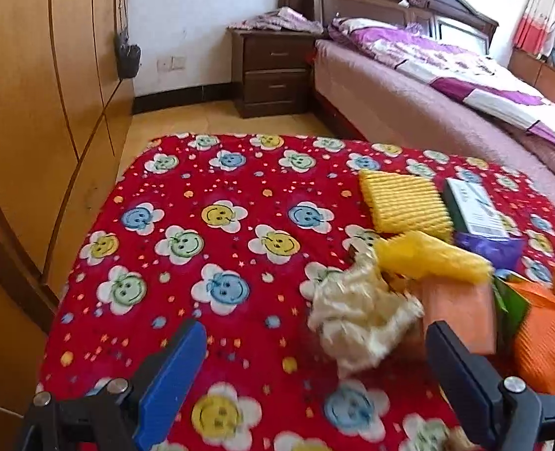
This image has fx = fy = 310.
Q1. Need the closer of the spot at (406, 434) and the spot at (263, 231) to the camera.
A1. the spot at (406, 434)

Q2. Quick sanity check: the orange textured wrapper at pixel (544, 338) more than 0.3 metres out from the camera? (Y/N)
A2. N

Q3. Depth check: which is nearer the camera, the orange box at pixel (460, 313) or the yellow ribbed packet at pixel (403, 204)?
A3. the orange box

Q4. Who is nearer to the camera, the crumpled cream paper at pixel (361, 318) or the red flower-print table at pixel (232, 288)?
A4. the crumpled cream paper

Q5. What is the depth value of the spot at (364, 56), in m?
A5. roughly 1.291 metres

